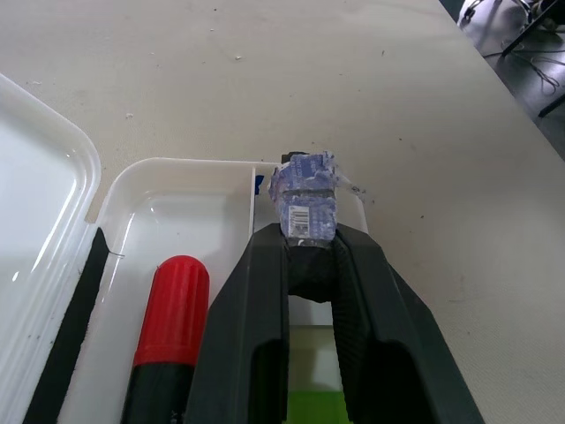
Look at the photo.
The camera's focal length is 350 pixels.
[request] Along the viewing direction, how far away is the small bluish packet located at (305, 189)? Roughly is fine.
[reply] Approximately 10 cm
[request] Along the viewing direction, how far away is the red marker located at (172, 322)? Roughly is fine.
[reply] Approximately 9 cm
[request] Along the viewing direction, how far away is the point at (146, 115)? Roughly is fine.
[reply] Approximately 17 cm
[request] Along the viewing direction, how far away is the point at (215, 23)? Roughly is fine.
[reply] Approximately 24 cm
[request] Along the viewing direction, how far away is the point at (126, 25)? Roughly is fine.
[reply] Approximately 22 cm
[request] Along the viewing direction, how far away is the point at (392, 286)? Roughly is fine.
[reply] Approximately 7 cm
